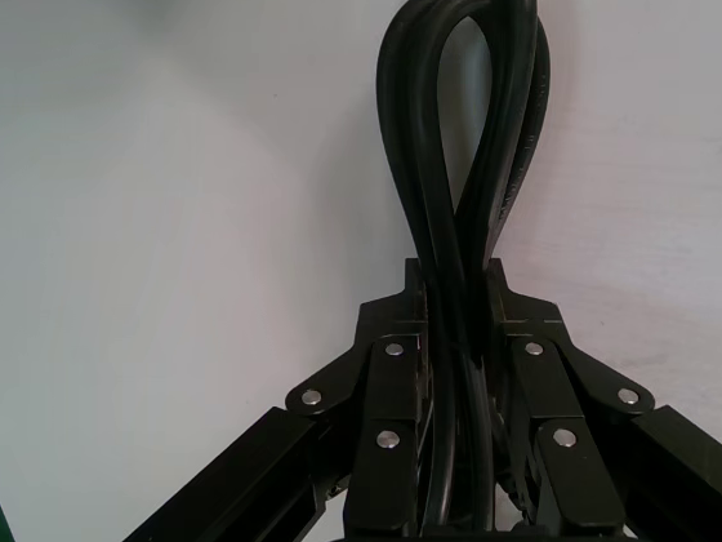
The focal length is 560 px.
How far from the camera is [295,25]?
16.3 centimetres

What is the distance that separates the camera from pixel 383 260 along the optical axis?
178 mm

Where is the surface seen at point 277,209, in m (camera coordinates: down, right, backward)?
(-0.020, -0.027, -0.188)

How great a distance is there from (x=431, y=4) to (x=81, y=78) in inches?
5.24

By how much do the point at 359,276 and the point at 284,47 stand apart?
0.07m

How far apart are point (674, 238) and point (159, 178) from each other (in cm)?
16.7

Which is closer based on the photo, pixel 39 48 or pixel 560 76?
pixel 560 76

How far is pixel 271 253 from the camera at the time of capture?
0.20 metres

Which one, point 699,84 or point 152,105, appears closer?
point 699,84

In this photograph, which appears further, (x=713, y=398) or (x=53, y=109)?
(x=53, y=109)

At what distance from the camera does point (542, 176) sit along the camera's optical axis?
0.491 ft

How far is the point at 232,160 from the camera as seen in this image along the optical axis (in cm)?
18.8

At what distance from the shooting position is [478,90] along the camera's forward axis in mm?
148

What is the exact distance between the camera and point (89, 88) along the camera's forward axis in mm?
202

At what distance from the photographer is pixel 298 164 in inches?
7.05

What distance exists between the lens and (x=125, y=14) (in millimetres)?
185

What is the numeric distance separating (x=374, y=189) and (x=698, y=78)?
0.09 m

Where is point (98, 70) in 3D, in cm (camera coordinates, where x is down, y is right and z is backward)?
(-6.7, -8.7, -19.7)

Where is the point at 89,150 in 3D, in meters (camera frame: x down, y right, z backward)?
(-0.043, -0.096, -0.212)

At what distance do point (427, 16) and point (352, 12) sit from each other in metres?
0.04

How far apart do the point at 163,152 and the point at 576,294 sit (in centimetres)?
14.4
